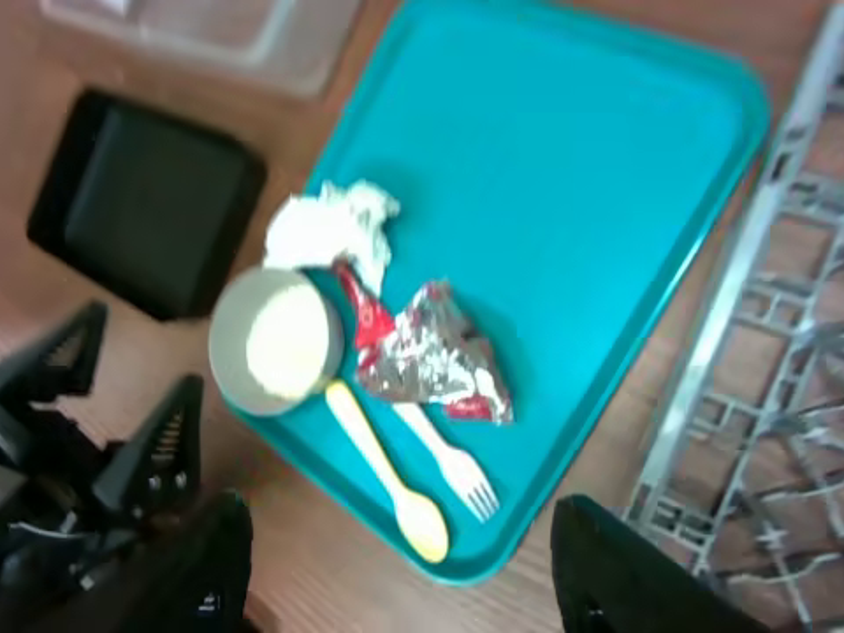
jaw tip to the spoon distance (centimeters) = 36
